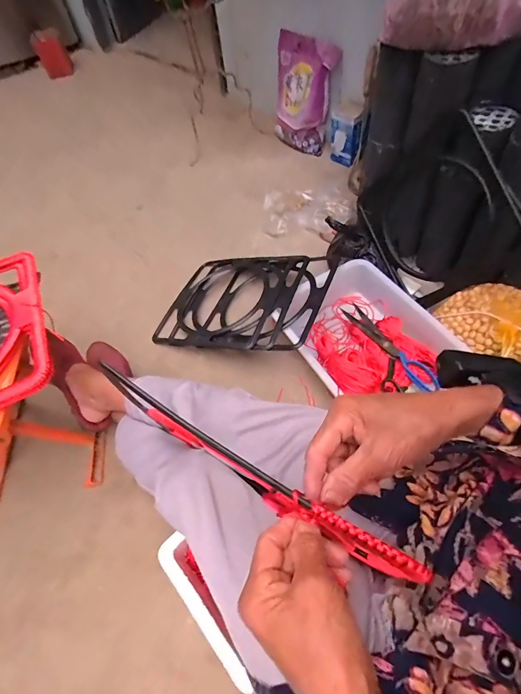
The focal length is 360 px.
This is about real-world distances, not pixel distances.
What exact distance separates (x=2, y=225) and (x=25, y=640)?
139.1 cm

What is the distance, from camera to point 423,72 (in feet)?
2.37

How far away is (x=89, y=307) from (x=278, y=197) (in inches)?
28.12

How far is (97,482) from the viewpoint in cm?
76.4

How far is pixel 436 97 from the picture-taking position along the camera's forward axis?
0.75 m

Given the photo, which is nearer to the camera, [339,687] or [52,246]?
[339,687]

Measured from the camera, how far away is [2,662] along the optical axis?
60.9 cm

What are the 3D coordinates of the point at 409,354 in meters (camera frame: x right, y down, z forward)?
(0.348, 0.018, 0.848)

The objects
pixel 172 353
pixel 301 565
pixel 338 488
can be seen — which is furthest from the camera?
pixel 172 353

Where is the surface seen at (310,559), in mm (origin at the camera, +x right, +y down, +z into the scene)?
(34, 143, 244)

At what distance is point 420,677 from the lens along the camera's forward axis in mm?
265

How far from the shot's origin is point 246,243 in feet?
4.12

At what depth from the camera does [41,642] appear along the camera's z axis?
62.4 centimetres

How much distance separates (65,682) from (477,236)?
3.778 feet

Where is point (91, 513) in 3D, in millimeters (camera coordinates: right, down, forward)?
(-350, 346, 753)

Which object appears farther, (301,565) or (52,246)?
(52,246)

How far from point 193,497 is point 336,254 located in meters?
0.76

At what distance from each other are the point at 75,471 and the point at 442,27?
3.675ft

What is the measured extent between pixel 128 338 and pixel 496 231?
931 millimetres

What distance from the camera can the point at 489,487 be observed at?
34.1 centimetres

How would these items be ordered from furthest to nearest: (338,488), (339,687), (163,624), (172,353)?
(172,353) → (163,624) → (338,488) → (339,687)

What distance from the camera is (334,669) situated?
0.20 m

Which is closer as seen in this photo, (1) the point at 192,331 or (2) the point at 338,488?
(2) the point at 338,488
